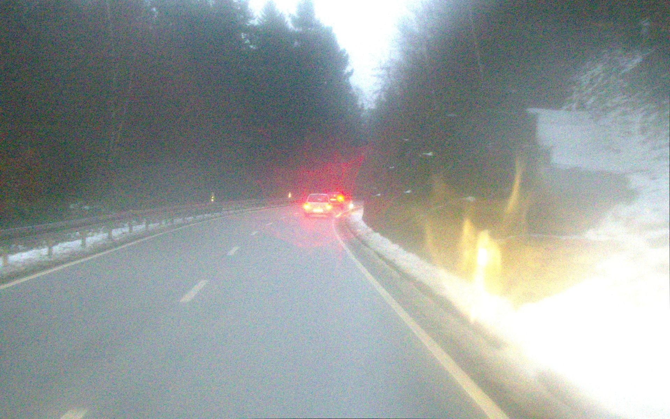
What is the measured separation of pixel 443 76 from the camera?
53452mm

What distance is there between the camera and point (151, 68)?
58.1 meters

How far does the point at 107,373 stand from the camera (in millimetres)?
9939

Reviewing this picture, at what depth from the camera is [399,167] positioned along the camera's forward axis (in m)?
44.0

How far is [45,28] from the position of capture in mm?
36291

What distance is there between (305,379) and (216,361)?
133 cm

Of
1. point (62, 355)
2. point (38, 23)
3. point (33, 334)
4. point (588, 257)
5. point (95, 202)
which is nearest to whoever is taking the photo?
point (62, 355)

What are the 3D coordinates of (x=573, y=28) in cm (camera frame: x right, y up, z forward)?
(751, 548, 3727)

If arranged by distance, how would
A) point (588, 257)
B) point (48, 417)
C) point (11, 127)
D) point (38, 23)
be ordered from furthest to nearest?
point (38, 23), point (11, 127), point (588, 257), point (48, 417)

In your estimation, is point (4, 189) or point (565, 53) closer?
point (4, 189)

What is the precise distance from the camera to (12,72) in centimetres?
3695

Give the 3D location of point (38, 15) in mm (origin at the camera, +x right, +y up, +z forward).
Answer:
(-10288, 6582, 41740)

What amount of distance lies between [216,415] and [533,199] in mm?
9310

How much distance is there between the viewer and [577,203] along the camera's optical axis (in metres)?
14.8

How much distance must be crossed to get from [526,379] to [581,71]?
28.4 m

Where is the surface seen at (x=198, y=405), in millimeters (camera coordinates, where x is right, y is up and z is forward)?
(-975, -1442, 8687)

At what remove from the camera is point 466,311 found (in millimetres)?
14879

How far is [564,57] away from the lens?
41876 millimetres

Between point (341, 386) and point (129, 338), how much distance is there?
11.8ft

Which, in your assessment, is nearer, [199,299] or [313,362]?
[313,362]

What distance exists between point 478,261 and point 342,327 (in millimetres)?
1945

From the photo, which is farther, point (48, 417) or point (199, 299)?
point (199, 299)

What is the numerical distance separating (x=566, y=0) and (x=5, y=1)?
19086 millimetres
